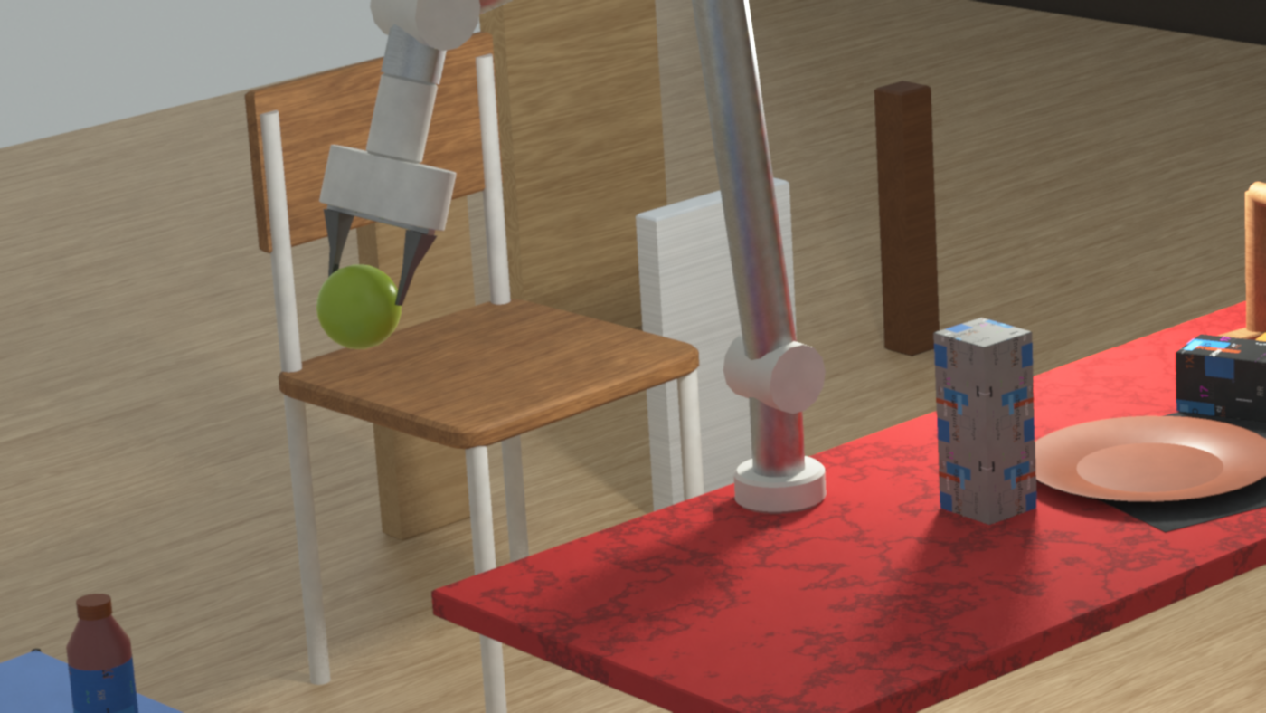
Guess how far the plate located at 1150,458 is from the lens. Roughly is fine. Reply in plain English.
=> From the viewpoint of this photo, the plate located at 1150,458 is 3.9 m away.
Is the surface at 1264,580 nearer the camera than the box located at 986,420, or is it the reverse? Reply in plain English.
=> In the depth comparison of the surface at 1264,580 and the box located at 986,420, the closer one is the box located at 986,420.
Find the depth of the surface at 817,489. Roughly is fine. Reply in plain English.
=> The surface at 817,489 is at a depth of 3.8 m.
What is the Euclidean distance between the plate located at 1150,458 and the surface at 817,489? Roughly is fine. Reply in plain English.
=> Measured in 3D, the distance from the plate located at 1150,458 to the surface at 817,489 is 0.4 m.
